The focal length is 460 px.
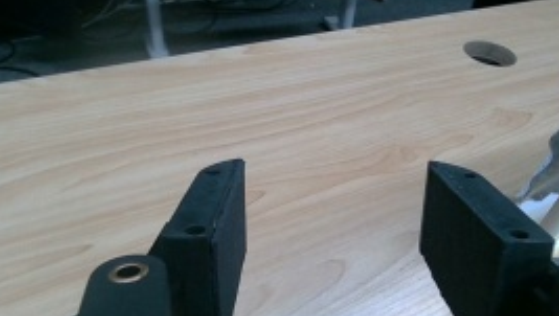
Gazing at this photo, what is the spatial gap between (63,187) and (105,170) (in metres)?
0.03

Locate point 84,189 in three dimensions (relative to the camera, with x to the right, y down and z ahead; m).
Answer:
(-0.113, 0.018, 0.266)

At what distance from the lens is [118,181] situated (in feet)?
0.89

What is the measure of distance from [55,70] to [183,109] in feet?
4.53

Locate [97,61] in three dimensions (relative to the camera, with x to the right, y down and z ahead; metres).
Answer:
(-0.617, -0.326, 1.565)

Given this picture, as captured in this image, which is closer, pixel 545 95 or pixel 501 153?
pixel 501 153

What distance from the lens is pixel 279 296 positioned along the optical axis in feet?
0.72

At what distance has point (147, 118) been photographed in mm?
320

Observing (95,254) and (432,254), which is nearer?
(432,254)

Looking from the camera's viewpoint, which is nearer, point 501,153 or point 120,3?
point 501,153

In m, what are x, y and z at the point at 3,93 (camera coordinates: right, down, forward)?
(-0.199, -0.046, 0.332)

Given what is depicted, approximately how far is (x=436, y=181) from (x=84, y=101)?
0.29 metres

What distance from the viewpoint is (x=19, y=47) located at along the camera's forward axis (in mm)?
1606

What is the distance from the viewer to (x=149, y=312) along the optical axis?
6.0 cm

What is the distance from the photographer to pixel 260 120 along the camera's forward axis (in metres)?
0.33

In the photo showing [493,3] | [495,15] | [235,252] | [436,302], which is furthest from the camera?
[493,3]

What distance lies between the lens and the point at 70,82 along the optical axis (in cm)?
34.8

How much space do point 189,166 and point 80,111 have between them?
97 millimetres

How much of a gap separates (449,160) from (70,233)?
9.37 inches

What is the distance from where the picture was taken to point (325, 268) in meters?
0.23

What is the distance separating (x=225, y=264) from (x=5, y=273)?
19.0 cm

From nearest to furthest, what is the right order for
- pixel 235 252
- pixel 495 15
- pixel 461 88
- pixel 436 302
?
pixel 235 252, pixel 436 302, pixel 461 88, pixel 495 15

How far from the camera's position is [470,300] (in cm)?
8.0
